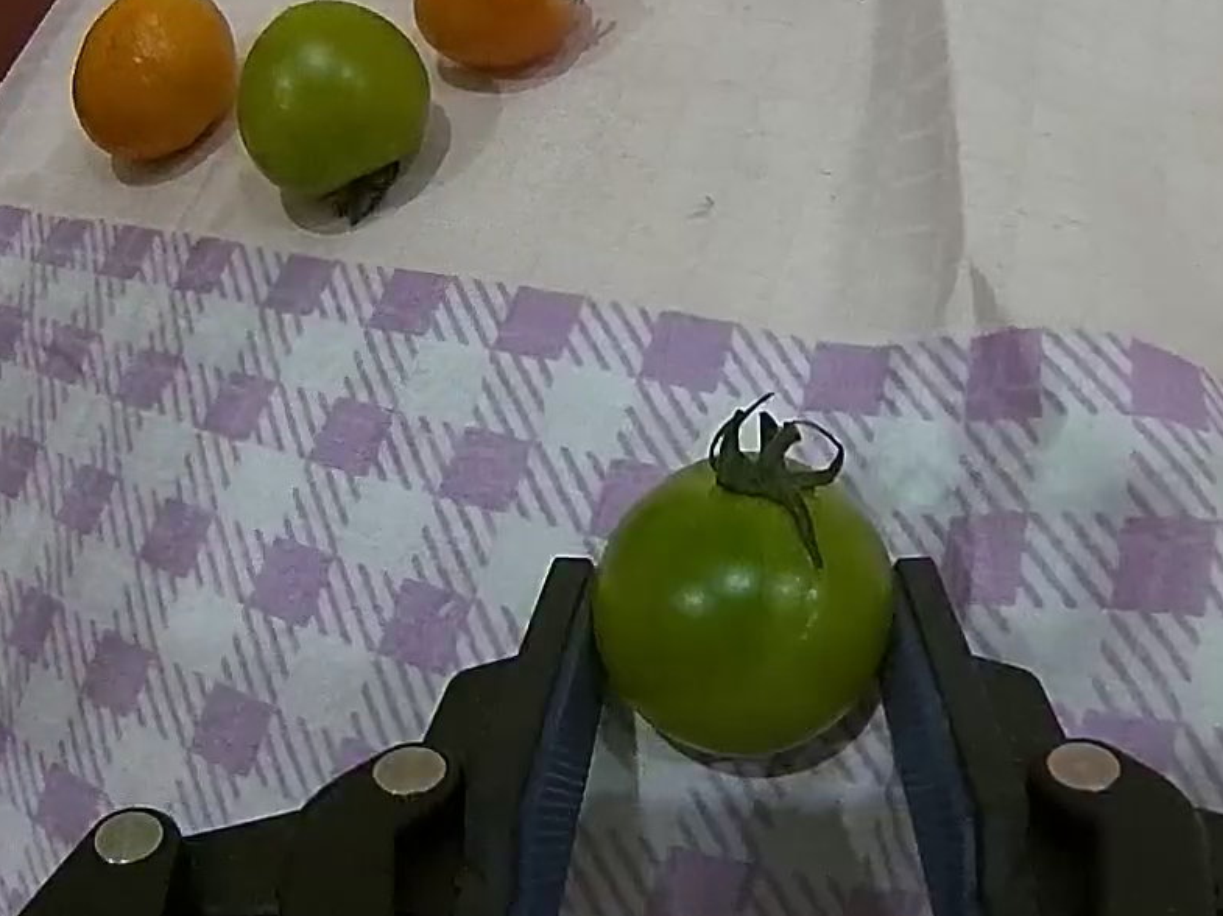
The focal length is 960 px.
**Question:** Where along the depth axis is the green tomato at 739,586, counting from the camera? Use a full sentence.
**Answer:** In camera coordinates, the green tomato at 739,586 has a depth of 0.100 meters.

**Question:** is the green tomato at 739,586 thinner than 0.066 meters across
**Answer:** Yes

